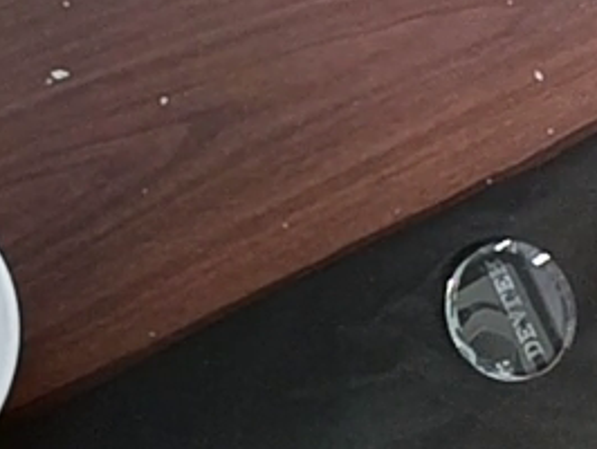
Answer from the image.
Prompt: What is the distance between the camera and the spot at pixel 326,117?
A. 360 millimetres
B. 222 millimetres
Response: A.

Prompt: What's the camera's distance to the spot at pixel 344,310?
A. 311 millimetres
B. 499 millimetres
Response: A.

Prompt: How much distance lies between the spot at pixel 472,135 and the spot at pixel 344,310, point to point?
A. 119 millimetres
B. 239 millimetres
Response: A.

Prompt: is the camera less than 600 millimetres away from the spot at pixel 149,241
A. Yes
B. No
Response: A.

Prompt: Which has the larger depth value, the spot at pixel 12,427 or the spot at pixel 506,221?
A. the spot at pixel 12,427
B. the spot at pixel 506,221
Response: B.

Prompt: Give the 3D distance separating the spot at pixel 326,117 and the spot at pixel 290,425.
A. 93 millimetres
B. 57 millimetres
C. 150 millimetres
D. 242 millimetres
Response: C.

Prompt: How much distance separates the camera from the spot at pixel 290,425?
A. 1770 millimetres
B. 526 millimetres
C. 965 millimetres
D. 286 millimetres
Response: D.

Prompt: What's the distance from my viewpoint to the spot at pixel 472,135?
A. 183 millimetres
B. 367 millimetres
Response: B.

